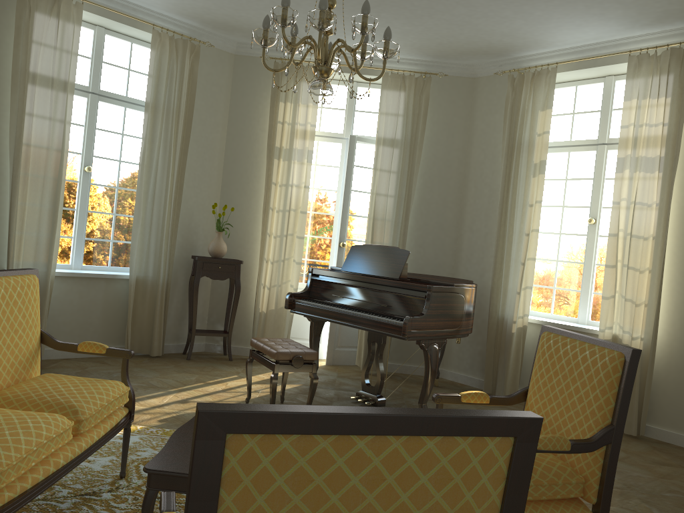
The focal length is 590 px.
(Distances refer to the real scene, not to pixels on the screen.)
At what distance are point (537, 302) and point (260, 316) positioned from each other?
307 centimetres

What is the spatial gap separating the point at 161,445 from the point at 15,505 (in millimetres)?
1723

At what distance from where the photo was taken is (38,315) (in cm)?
317

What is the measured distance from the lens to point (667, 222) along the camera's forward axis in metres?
5.09

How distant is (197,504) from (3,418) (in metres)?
1.68

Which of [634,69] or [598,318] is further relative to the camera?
[598,318]

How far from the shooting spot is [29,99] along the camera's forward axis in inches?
210

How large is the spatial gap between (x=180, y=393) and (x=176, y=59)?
11.4ft

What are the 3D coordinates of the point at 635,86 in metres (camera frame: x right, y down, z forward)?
(2.67, -1.54, 5.38)

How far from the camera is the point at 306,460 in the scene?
3.43 ft

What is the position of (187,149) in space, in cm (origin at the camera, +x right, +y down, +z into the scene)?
(-167, -115, 639)

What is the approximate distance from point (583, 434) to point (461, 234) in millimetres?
4404

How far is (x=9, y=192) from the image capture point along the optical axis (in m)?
5.29

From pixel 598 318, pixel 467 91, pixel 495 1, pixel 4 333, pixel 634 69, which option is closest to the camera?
pixel 4 333

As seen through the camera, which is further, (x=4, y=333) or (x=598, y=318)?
(x=598, y=318)

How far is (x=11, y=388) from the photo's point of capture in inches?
108

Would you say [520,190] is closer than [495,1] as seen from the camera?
No

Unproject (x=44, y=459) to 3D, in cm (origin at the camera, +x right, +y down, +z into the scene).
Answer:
(-118, 80, 235)

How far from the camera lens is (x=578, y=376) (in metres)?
2.66

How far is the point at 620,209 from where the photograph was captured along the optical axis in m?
5.44

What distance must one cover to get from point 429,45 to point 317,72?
392 cm

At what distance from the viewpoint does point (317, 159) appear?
23.7 feet

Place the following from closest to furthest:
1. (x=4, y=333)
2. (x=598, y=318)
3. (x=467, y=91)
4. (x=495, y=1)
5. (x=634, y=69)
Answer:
1. (x=4, y=333)
2. (x=495, y=1)
3. (x=634, y=69)
4. (x=598, y=318)
5. (x=467, y=91)
